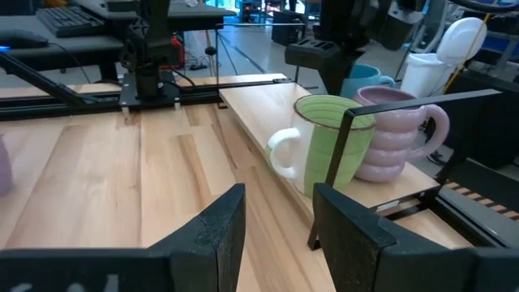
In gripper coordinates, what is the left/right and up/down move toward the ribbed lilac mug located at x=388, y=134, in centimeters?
13.9 cm right, then 3.6 cm down.
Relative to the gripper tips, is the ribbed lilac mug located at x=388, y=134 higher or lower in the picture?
Higher.
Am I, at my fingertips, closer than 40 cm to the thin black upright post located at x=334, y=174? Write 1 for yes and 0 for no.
1
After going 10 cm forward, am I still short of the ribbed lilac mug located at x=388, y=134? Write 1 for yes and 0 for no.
1
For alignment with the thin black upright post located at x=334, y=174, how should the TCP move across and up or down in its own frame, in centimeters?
6.0 cm right, then 5.3 cm down.
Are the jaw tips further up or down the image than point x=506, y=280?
Up.
